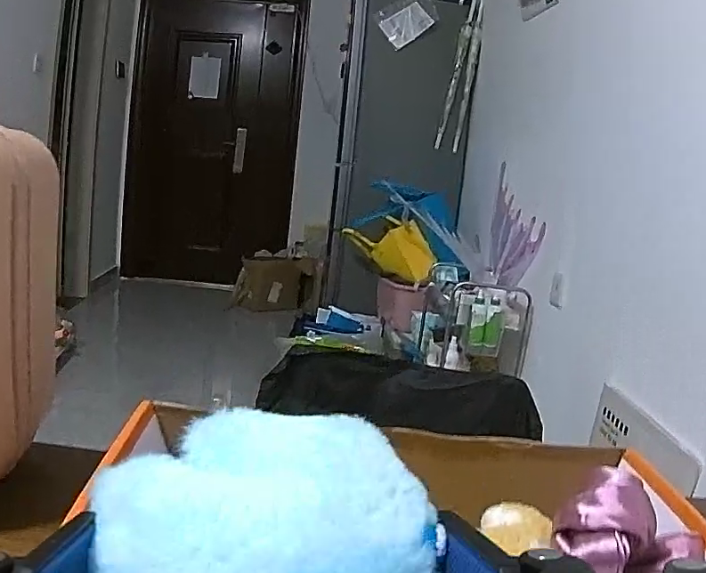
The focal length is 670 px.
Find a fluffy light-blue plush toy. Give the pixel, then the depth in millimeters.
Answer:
[265, 558], 114 millimeters

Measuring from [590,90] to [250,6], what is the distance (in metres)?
3.308

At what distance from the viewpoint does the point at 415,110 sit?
285.6 cm

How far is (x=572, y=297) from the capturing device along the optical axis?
167.8 cm

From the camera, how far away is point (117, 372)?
2.718 meters

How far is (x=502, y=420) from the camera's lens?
110.4cm

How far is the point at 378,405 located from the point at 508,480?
72.1 centimetres

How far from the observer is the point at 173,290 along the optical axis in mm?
4371

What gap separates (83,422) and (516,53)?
2.045 m

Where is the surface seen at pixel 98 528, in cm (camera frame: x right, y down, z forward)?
(-5.1, 4.9, 12.1)

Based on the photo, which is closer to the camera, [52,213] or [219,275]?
[52,213]

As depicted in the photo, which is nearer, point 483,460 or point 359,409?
point 483,460

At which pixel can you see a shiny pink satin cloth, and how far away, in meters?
[611, 511], 0.300 meters

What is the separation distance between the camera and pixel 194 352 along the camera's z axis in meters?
3.112

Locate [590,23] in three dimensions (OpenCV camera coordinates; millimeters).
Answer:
(660, -725, 1645)

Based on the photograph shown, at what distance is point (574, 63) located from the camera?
1.765 metres

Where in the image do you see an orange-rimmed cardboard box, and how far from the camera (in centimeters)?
(130,433), 34.2 centimeters

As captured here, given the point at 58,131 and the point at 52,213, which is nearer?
the point at 52,213

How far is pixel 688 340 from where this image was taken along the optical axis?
1.134 meters

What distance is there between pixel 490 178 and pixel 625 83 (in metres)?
1.097
